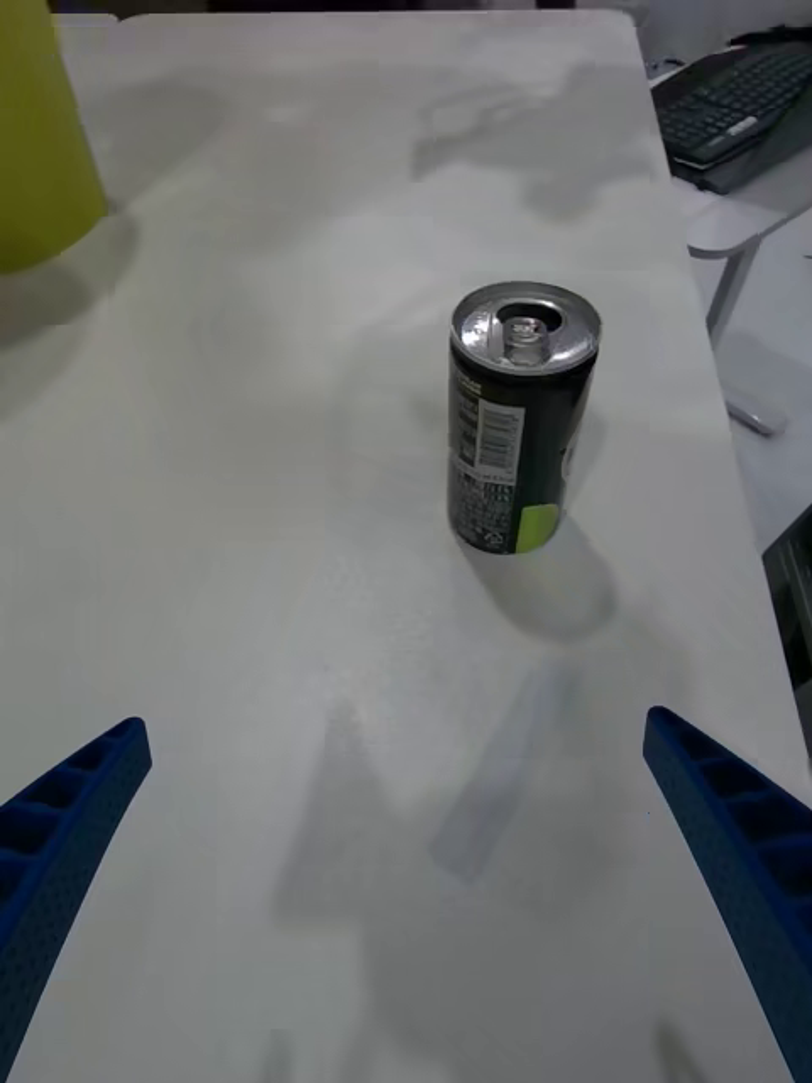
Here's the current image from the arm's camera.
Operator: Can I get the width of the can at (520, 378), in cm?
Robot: About 4.8 centimeters.
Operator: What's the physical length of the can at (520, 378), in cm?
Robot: About 11.2 centimeters.
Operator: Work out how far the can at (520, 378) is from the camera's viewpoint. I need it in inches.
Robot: About 8.6 inches.
